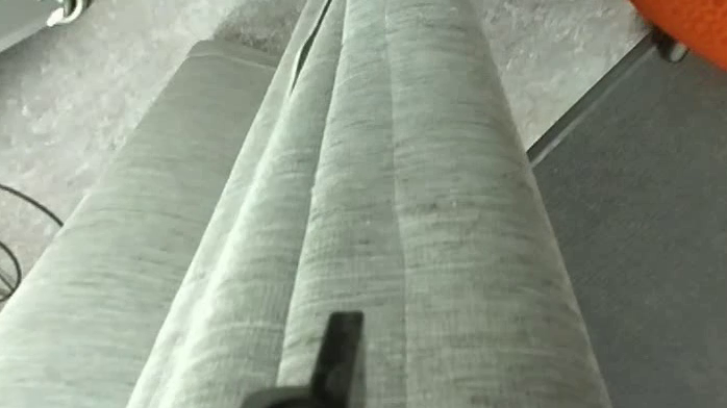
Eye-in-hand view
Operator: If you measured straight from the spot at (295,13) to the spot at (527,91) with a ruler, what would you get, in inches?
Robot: 18.3
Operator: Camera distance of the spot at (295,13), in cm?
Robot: 145.7
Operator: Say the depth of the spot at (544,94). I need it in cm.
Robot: 147.3
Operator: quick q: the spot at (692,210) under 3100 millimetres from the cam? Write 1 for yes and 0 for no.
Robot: 1
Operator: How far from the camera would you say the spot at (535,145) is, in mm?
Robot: 1512
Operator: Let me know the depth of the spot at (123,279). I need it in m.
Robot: 0.584
